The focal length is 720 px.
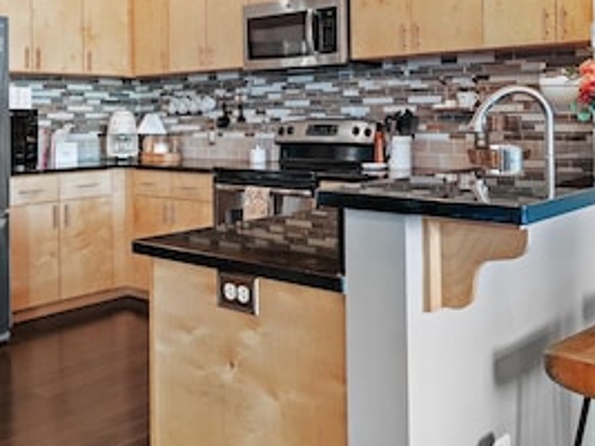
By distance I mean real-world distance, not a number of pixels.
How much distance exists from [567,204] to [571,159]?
1.12 meters

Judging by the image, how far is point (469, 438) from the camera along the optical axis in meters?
1.54

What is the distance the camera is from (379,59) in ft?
12.6

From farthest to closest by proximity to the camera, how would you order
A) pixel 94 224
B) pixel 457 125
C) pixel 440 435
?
1. pixel 94 224
2. pixel 457 125
3. pixel 440 435

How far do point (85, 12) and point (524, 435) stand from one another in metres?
4.04

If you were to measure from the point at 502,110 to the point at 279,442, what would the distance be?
262 cm

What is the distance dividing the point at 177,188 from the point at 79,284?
872 mm

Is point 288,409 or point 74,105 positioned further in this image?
point 74,105

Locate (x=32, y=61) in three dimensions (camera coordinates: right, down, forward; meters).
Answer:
(-1.70, -1.04, 4.47)

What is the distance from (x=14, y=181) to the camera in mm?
4184

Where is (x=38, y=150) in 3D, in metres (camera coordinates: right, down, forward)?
(-1.75, -0.50, 4.77)

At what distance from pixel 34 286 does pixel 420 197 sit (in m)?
3.56

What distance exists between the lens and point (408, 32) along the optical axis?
12.0 feet

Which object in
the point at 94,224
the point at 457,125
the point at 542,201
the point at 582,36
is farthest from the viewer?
the point at 94,224

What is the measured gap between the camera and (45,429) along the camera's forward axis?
9.31 ft

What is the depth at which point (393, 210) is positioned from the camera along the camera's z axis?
4.18 feet

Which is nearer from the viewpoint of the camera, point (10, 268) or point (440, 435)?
point (440, 435)

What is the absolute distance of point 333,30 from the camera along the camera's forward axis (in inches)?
154

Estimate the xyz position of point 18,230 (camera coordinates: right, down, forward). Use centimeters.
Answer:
(-165, 4, 423)

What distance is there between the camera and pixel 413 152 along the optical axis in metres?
4.04

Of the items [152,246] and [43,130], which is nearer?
[152,246]

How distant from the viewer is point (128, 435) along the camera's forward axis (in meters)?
2.78

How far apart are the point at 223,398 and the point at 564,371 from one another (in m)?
0.70
